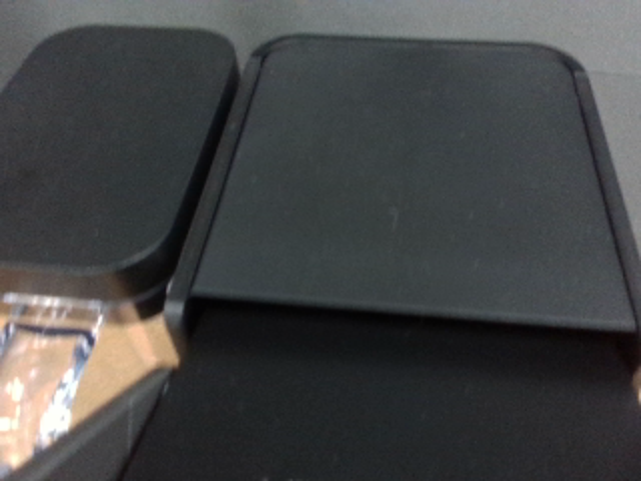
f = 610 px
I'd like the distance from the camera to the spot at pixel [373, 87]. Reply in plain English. 0.210 m, roughly.
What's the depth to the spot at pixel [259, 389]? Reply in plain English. Around 0.135 m.
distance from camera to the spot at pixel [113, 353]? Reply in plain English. 0.188 m.
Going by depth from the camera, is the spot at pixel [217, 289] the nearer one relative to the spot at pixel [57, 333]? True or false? true
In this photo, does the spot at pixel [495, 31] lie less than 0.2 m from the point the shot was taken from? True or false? false
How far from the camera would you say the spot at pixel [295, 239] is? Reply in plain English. About 0.166 m.
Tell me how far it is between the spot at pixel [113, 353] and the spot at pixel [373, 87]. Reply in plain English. Approximately 0.121 m.
